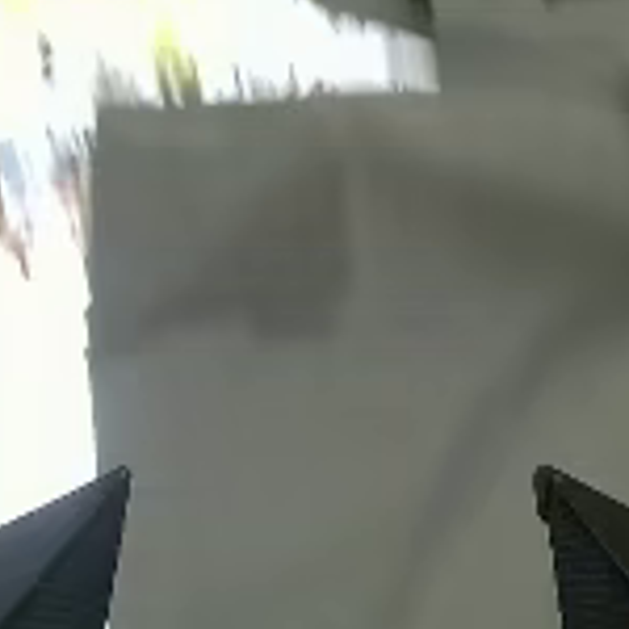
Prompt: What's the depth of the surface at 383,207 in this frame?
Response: 34.1 cm

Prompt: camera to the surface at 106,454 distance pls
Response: 31.5 cm

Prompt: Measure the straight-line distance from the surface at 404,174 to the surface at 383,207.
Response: 1.4 cm

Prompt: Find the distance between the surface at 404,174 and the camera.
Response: 34.4 cm

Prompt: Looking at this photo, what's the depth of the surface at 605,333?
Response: 34.6 cm

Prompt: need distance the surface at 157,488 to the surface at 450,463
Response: 9.5 cm

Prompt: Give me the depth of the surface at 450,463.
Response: 33.1 cm

